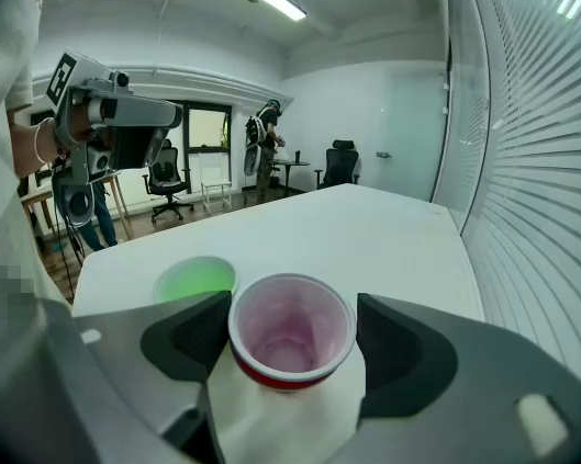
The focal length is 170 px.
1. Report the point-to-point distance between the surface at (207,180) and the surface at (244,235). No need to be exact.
255 centimeters.
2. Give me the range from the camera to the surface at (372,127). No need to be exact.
204 centimeters.
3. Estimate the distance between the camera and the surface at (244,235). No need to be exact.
38 centimeters.
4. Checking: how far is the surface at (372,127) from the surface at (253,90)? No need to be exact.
214 centimeters.
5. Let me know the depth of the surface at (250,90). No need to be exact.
229 centimeters.
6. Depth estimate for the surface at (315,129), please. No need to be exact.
270 centimeters.
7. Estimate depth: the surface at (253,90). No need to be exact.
231 centimeters.
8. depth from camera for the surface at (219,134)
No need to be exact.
291 centimeters.
